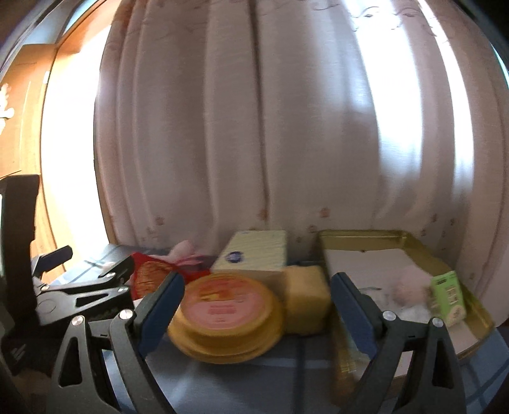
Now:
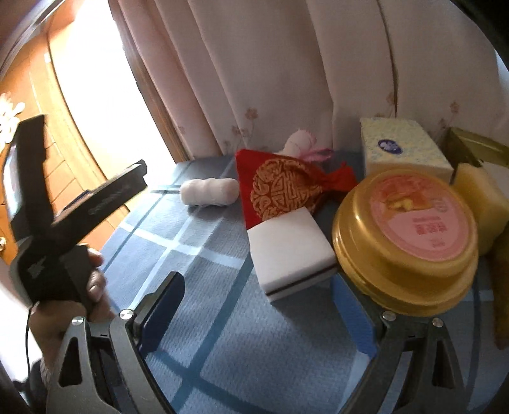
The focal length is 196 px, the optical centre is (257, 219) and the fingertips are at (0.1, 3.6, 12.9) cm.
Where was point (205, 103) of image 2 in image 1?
[131, 205]
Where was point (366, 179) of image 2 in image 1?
[196, 280]
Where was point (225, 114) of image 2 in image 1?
[143, 218]
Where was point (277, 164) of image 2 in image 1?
[153, 265]
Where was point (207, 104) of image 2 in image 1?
[133, 207]
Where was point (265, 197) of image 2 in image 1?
[144, 284]
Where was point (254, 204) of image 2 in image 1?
[136, 287]
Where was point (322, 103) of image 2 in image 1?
[208, 219]
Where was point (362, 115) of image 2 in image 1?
[238, 228]
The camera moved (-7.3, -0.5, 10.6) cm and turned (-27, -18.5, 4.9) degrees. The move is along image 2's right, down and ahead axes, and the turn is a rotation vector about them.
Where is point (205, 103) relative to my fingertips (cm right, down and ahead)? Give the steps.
In image 1: (131, 205)
Lens distortion: too large to triangulate
Depth ≈ 25.5 cm
Right of the camera ≈ -8.0 cm
Down from the camera ≈ -17.9 cm
From the fingertips = (right, down, depth) − fingertips = (-8.0, -17.9, 25.5) − (0.1, 3.6, 12.9) = (-8.1, -21.5, 12.6) cm
Between the fingers? no
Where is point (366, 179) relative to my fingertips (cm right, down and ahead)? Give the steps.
In image 1: (196, 280)
Lens distortion: too large to triangulate
Depth ≈ 12.2 cm
Right of the camera ≈ 7.8 cm
Down from the camera ≈ -2.9 cm
From the fingertips = (right, down, depth) − fingertips = (7.8, -2.9, 12.2) − (0.1, 3.6, 12.9) = (7.7, -6.5, -0.7) cm
Between the fingers? no
